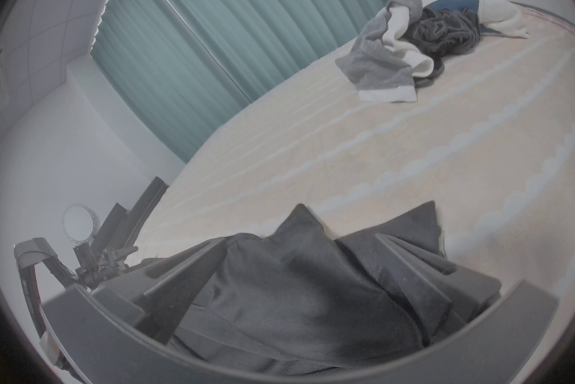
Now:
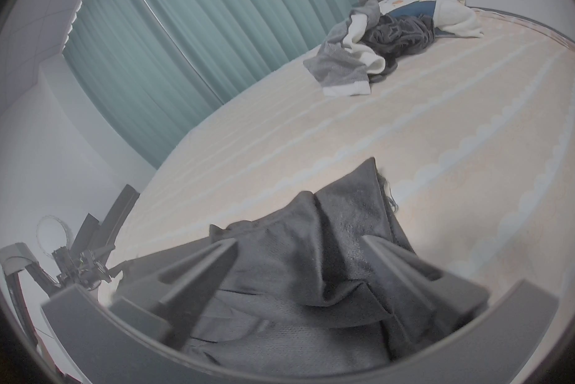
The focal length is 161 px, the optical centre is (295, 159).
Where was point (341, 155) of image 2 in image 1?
[384, 184]
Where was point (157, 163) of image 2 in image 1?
[186, 158]
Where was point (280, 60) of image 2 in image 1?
[309, 58]
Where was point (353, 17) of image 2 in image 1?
[393, 10]
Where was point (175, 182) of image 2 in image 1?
[198, 184]
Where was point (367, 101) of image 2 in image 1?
[414, 111]
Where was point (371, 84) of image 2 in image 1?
[417, 90]
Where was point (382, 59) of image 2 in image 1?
[430, 60]
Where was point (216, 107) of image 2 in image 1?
[244, 105]
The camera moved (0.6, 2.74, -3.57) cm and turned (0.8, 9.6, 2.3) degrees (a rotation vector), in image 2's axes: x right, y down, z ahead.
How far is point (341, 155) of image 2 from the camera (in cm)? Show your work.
Same point in image 1: (384, 184)
Lens distortion: too large to triangulate
Estimated depth: about 18.8 cm
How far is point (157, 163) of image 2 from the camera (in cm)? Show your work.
Same point in image 1: (186, 158)
Lens distortion: too large to triangulate
Estimated depth: about 203.4 cm
